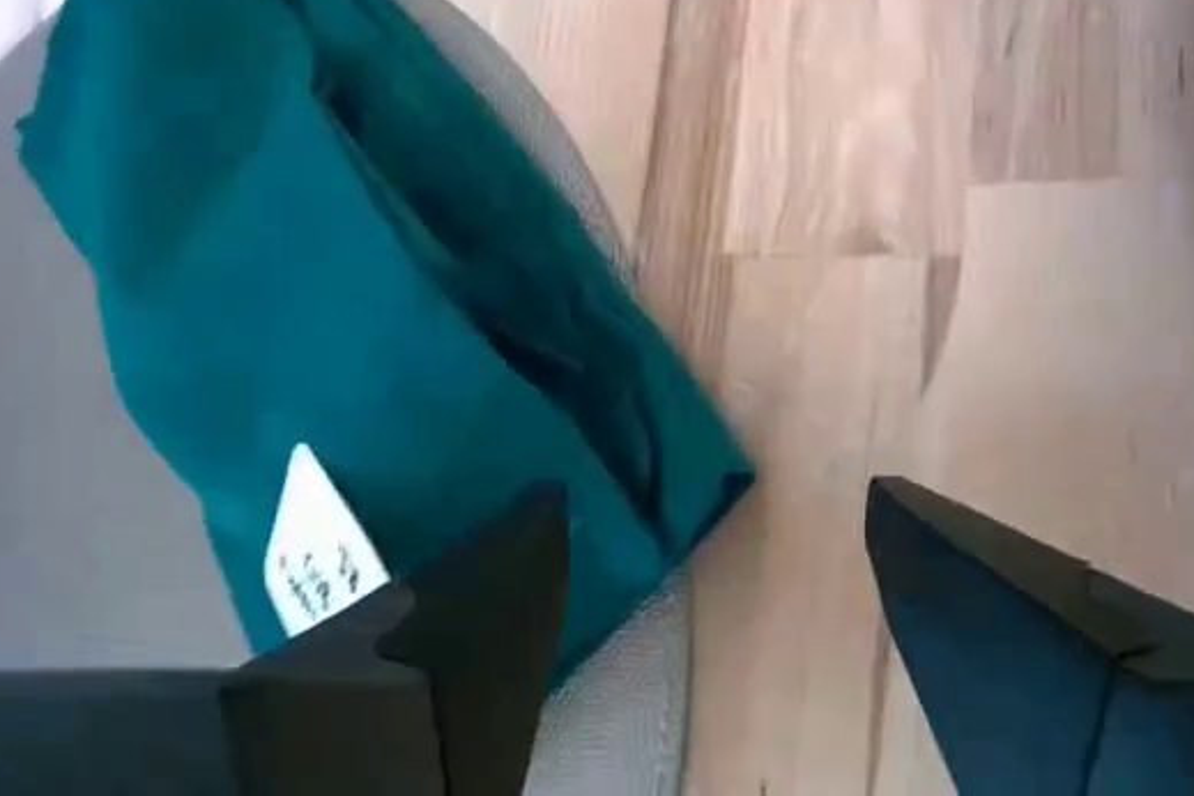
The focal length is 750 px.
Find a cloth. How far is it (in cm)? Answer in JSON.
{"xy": [369, 304], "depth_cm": 15.1}
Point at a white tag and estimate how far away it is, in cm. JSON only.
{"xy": [323, 564], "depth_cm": 13.7}
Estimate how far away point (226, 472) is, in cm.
16.1
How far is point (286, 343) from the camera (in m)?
0.157
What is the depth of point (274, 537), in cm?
15.0
